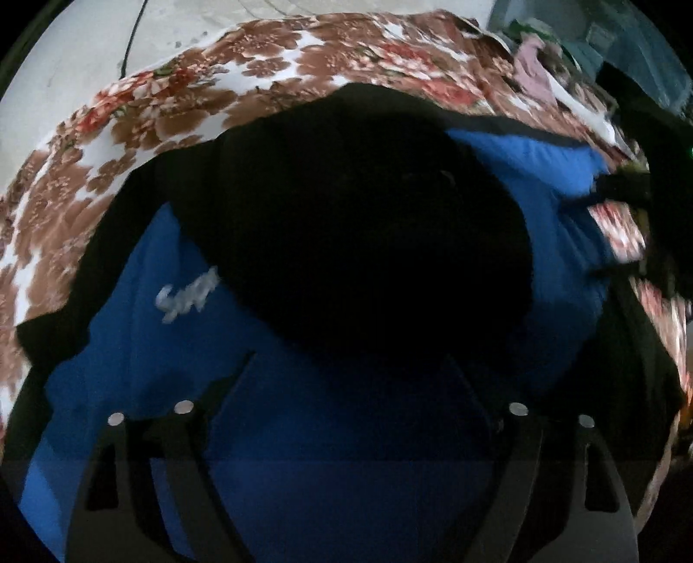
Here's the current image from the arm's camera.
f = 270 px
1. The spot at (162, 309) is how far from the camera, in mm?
146
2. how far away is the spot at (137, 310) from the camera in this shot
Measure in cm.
14.3
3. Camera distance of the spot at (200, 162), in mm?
185
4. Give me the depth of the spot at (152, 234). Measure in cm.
17.0
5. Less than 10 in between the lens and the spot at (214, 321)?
yep
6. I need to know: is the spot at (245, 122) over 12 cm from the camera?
yep
